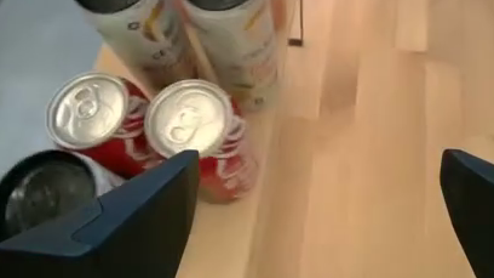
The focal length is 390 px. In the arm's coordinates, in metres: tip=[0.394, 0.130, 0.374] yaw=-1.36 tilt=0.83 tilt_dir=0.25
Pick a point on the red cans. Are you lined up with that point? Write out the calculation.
Red cans: at (191, 137)
Spot straight below the gripper: (308, 270)
Gap right in the picture ≈ -0.070 m
Gap up in the picture ≈ 0.055 m
Picture right, in the arm's axes = (cos(yaw), sin(yaw)) = (cos(-1.36), sin(-1.36)) = (0.209, -0.978)
Picture up, in the arm's axes = (-sin(yaw), cos(yaw)) = (0.978, 0.209)
Move = gap right × picture right + gap up × picture up = -0.070 × (0.209, -0.978) + 0.055 × (0.978, 0.209) = (0.039, 0.080) m
Target = tip + move = (0.394, 0.130) + (0.039, 0.080) = (0.433, 0.210) m
Length of the move = √(0.039² + 0.080²) = 0.089 m
Lined up (within 0.02 m)? 0.089 ≥ 0.02, so no
